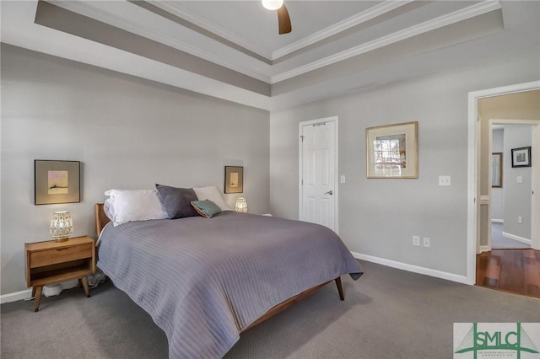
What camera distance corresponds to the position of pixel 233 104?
4406 millimetres

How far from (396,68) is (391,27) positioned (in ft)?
1.61

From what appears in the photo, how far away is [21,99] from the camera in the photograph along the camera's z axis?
253cm

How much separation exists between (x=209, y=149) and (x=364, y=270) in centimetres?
278

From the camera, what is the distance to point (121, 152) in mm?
3172

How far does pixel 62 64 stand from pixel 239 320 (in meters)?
3.09

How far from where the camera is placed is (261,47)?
3373 millimetres

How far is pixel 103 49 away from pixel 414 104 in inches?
139

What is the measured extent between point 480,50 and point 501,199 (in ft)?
18.4

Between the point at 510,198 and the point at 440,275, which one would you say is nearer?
the point at 440,275

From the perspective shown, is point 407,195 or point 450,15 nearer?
point 450,15

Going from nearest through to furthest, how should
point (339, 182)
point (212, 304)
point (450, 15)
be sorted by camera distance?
point (212, 304) → point (450, 15) → point (339, 182)

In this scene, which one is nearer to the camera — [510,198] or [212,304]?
[212,304]

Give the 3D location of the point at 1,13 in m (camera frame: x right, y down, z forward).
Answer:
(-2.08, -1.29, 2.03)

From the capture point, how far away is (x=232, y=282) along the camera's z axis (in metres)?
1.60

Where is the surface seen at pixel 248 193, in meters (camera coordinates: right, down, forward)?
(-0.38, 0.25, 4.67)

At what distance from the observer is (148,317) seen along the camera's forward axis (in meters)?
2.21

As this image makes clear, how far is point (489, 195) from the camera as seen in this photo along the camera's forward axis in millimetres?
4293

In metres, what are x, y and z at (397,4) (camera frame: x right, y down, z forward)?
(1.21, -1.66, 2.49)

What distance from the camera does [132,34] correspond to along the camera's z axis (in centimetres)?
266

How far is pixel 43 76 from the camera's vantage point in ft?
8.69

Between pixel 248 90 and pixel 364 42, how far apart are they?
5.39ft

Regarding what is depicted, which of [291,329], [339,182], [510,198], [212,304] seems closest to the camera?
[212,304]
